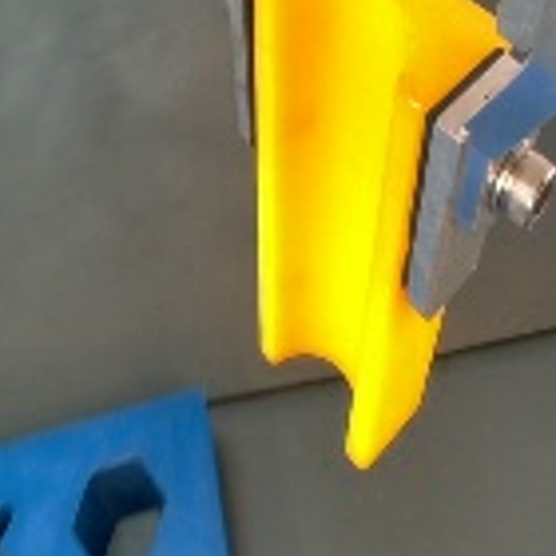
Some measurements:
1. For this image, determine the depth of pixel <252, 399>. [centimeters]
37.5
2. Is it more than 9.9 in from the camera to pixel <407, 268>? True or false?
false
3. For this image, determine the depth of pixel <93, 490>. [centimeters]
30.7
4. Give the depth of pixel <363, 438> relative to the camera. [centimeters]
17.2
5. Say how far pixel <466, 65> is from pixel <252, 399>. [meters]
0.279
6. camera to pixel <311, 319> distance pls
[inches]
7.4
